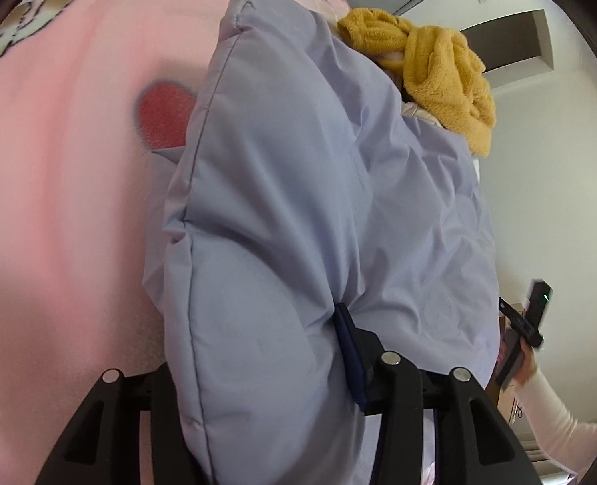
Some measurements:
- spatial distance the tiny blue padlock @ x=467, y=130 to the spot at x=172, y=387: no tiny blue padlock visible
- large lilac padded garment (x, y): x=292, y=210
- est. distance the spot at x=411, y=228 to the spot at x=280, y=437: 126 millimeters
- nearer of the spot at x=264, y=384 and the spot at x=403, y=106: the spot at x=264, y=384
